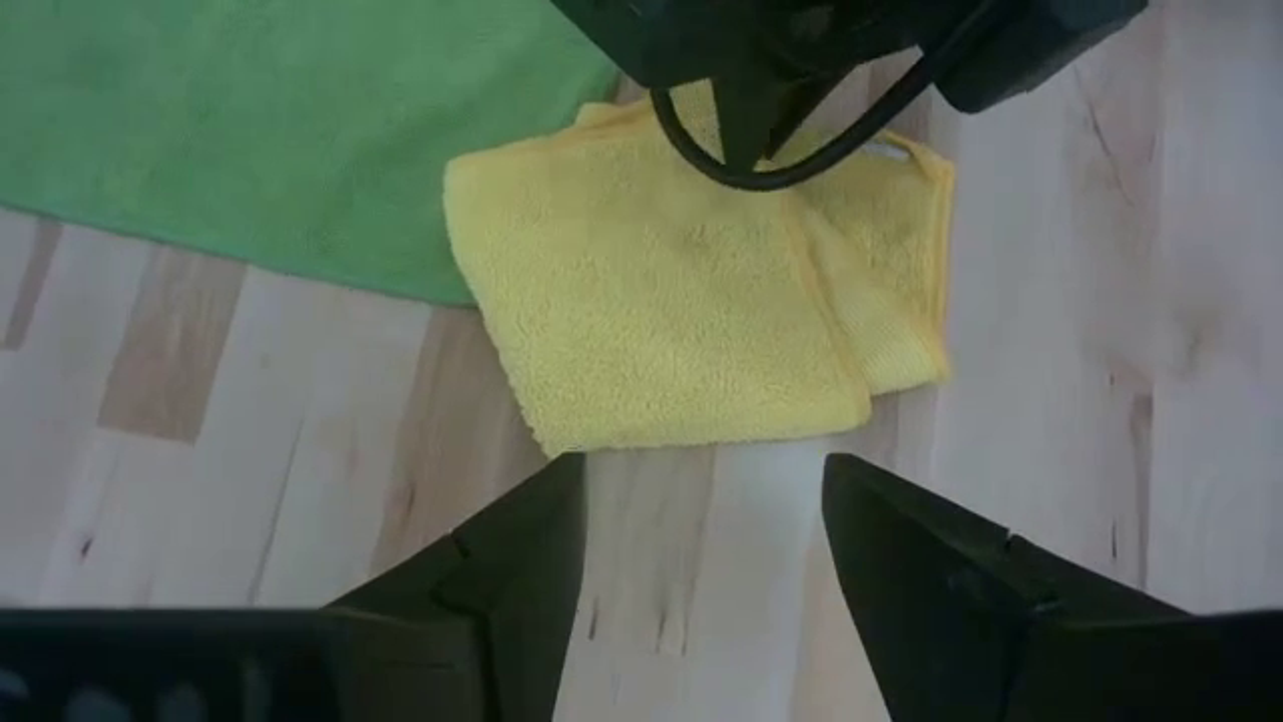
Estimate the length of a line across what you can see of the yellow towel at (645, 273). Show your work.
Physical size ≈ 20.0 cm
Edge pixels: (471, 286), (945, 253)
Apparent size = √((945 - 471)² + (286 - 253)²) = 475 px
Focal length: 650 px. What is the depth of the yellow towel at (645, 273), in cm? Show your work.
Distance from the camera = focal length · physical size / apparent size = 650 · 20.0 / 475 = 27.4 cm
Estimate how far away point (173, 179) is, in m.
0.295
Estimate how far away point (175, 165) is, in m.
0.296
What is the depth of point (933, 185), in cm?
27.8
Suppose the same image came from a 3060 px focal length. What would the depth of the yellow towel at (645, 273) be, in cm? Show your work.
Distance from the camera = focal length · physical size / apparent size = 3060 · 20.0 / 475 = 128.8 cm
